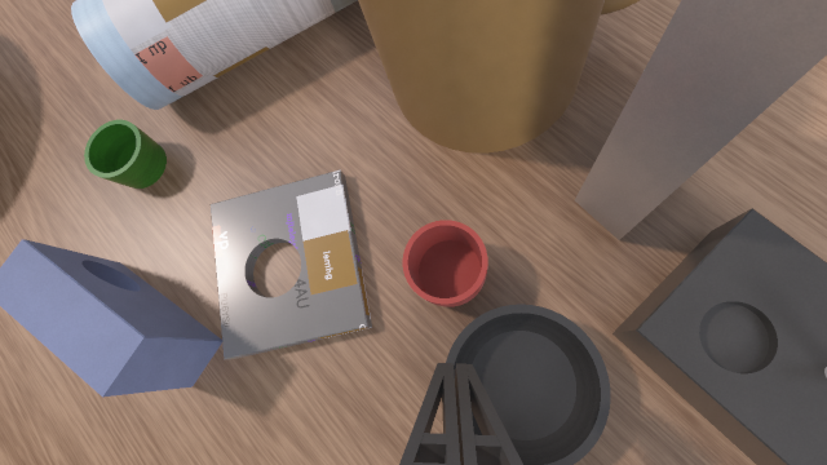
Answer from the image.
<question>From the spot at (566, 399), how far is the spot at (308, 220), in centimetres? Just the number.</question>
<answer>13</answer>
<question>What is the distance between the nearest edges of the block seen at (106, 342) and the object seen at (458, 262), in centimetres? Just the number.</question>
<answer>9</answer>
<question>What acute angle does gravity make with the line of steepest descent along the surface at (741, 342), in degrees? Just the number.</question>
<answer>90</answer>
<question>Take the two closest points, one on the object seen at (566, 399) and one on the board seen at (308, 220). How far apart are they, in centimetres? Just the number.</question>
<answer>4</answer>
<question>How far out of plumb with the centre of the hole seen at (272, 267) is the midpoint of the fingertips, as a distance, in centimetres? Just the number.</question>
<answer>10</answer>
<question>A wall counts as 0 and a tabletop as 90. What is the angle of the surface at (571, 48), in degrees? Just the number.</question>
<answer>0</answer>
